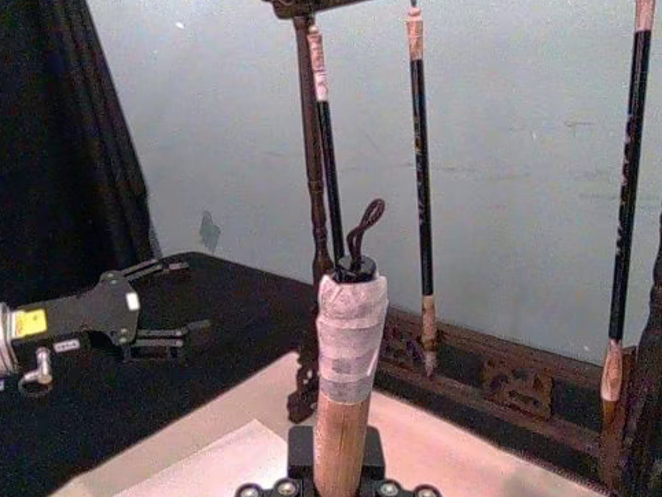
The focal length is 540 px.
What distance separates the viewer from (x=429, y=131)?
1.834 feet

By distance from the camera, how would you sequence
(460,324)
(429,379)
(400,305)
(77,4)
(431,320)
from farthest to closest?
(77,4) → (400,305) → (460,324) → (429,379) → (431,320)

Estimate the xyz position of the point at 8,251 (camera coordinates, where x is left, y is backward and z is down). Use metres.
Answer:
(0.556, -0.907, 0.006)

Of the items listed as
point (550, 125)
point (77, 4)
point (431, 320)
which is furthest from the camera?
point (77, 4)

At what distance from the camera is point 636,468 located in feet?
1.012

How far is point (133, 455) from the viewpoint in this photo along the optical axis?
18.17 inches

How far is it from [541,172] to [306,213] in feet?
1.087

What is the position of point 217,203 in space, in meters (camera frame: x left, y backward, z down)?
(0.186, -0.885, -0.073)

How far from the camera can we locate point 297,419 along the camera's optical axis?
476 millimetres

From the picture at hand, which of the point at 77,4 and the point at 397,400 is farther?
the point at 77,4

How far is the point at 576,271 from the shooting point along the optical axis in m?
0.499

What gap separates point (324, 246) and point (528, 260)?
0.209 m

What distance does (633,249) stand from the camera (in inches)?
18.04

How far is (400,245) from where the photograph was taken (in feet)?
2.089

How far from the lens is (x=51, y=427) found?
517 millimetres

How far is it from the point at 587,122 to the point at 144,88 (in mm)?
723

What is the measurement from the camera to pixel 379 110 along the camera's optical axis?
0.594 meters

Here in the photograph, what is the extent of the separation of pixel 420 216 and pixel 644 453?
0.191 meters

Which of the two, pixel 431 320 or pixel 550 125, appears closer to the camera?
pixel 431 320

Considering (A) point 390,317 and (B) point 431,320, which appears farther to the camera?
(A) point 390,317

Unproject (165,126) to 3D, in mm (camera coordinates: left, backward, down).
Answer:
(282, -916, -206)

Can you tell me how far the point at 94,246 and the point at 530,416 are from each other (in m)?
0.894

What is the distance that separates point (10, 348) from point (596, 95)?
0.495 metres
